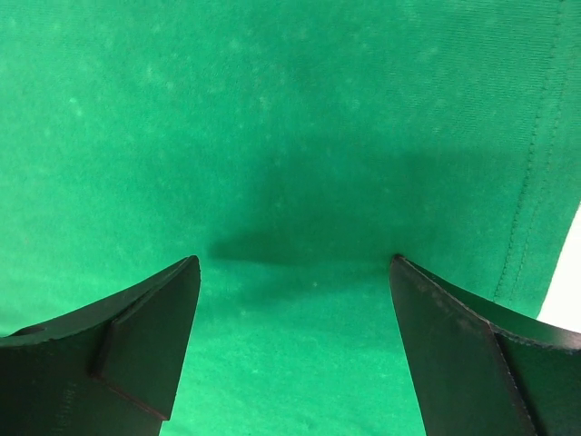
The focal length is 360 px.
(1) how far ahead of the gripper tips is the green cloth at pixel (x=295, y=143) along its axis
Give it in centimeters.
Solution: 2.5 centimetres
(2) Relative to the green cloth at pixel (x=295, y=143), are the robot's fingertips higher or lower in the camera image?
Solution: lower
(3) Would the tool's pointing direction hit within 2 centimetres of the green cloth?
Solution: no
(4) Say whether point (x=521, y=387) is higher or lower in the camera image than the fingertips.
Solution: lower
